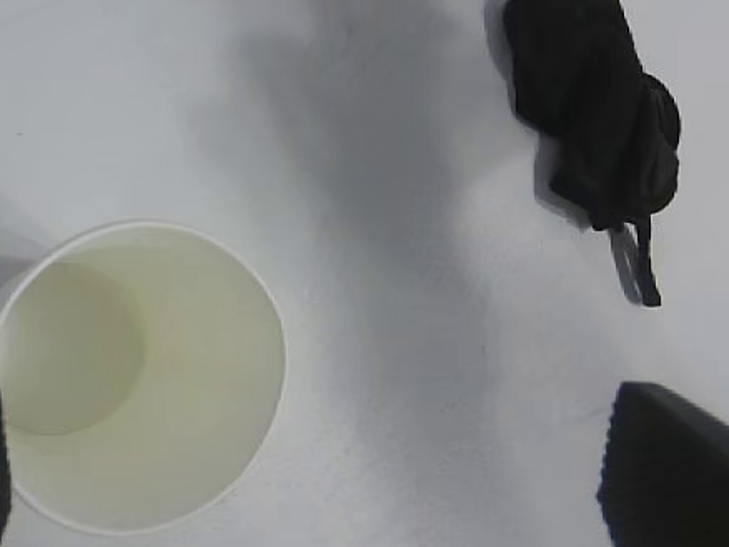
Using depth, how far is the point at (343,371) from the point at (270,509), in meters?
It's about 0.054 m.
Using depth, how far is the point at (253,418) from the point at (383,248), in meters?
It's about 0.110 m.
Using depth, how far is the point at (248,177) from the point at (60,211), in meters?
It's about 0.064 m.
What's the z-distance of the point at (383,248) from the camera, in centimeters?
About 31.9 cm.
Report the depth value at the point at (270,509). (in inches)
Approximately 11.6 in.
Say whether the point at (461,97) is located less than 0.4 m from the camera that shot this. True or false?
true
